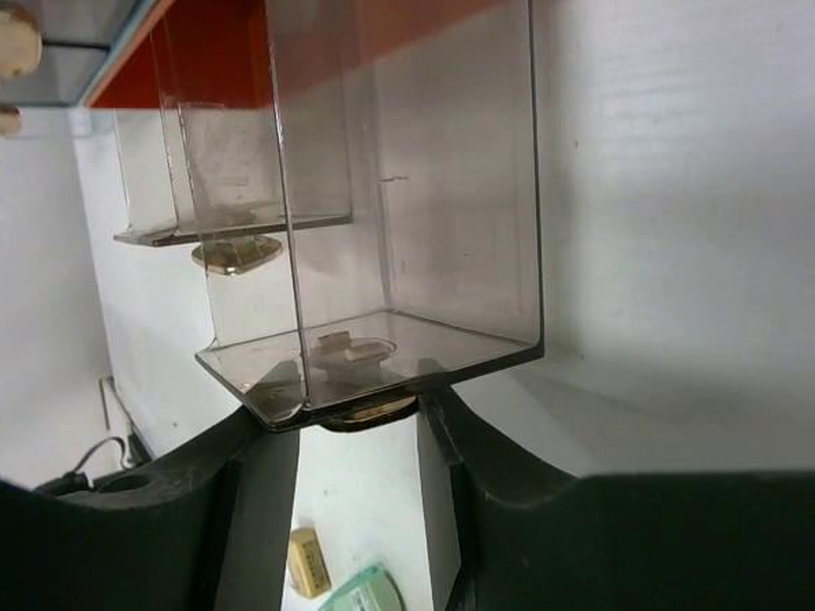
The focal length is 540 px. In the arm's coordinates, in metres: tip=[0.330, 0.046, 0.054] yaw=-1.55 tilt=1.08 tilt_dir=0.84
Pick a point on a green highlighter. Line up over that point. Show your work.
Green highlighter: pixel (367, 604)
Where the gripper would land: (453, 354)
Offset right in the picture ≈ -0.040 m
Offset up in the picture ≈ -0.118 m
Picture right, in the arm's axes = (cos(yaw), sin(yaw)) = (cos(-1.55), sin(-1.55)) = (0.021, -1.000)
Picture up, in the arm's axes = (-sin(yaw), cos(yaw)) = (1.000, 0.021)
Move = offset right × picture right + offset up × picture up = -0.040 × (0.021, -1.000) + (-0.118) × (1.000, 0.021) = (-0.119, 0.038) m
New position = tip + move = (0.330, 0.046) + (-0.119, 0.038) = (0.211, 0.084) m
Distance to move = √((-0.119)² + 0.038²) = 0.125 m
Lined up to begin with (within 0.02 m)? 0.125 ≥ 0.02, so no
